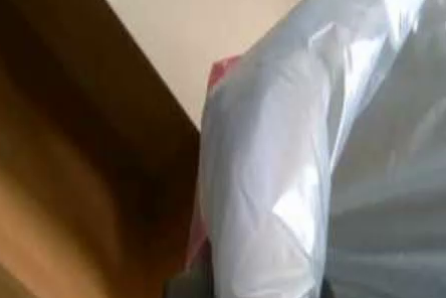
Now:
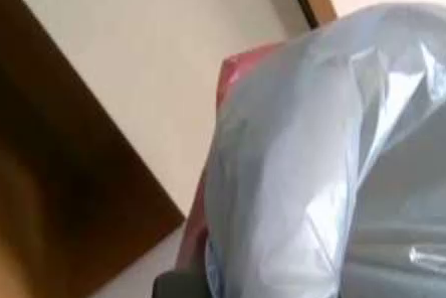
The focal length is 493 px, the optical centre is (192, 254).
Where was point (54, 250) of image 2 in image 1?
[128, 256]
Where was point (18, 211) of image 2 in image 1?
[95, 219]
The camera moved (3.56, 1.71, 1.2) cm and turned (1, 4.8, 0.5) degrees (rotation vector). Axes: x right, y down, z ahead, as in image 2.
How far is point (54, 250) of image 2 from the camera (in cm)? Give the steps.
In image 1: (128, 256)
Lens distortion: small
With the camera's turn undone = (128, 256) rotated by (-1, -4.8, -0.5) degrees = (85, 265)
Disparity in x = 85 − 54 = 31 px
Pixels from centre = 85 − 192 = -107 px
Depth = (focal length × move right − pixels from centre × move ahead) ÷ disparity = (493 × 3.56 − (-107) × 1.2) ÷ 31 = (1755.08 − (-128.4)) ÷ 31 = 1883.48 ÷ 31 = 60.8 cm
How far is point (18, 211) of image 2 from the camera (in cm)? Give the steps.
In image 1: (95, 219)
Lens distortion: small, but non-square pixels can throw off triangulation
Estimated depth ≈ 57.1 cm
